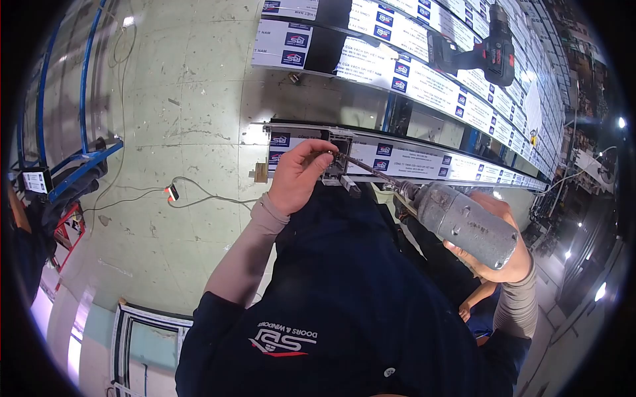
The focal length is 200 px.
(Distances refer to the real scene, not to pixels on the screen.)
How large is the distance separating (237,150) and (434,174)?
1.089m

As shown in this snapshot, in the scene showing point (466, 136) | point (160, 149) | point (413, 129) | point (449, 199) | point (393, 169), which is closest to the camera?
point (449, 199)

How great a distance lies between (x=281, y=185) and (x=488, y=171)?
2.770ft

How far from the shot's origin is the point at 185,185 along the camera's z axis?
1.170m

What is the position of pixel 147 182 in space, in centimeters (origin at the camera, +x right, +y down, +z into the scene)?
(-123.7, -6.4, 105.8)

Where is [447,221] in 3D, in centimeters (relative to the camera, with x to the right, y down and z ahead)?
(11.7, 2.7, 15.9)

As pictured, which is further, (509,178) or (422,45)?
(509,178)

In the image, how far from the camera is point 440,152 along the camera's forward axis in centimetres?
52.2

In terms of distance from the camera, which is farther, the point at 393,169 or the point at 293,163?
the point at 393,169

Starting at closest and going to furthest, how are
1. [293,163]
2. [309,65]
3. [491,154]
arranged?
[293,163], [309,65], [491,154]

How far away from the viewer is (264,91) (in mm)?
1057

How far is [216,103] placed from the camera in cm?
99.8

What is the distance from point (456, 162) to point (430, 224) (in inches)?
20.80

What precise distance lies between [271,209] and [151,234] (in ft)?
5.557

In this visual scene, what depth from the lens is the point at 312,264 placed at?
0.946 feet

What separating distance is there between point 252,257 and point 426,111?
1.629 meters

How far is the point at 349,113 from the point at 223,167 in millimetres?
885

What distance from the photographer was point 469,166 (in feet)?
1.924

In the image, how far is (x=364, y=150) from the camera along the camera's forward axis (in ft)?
1.499

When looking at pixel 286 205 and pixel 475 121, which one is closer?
pixel 286 205

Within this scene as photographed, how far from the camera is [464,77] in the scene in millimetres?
420

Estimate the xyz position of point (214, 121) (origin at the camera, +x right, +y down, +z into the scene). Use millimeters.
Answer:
(-640, -425, 1048)

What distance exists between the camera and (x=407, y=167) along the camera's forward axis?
1.681 feet
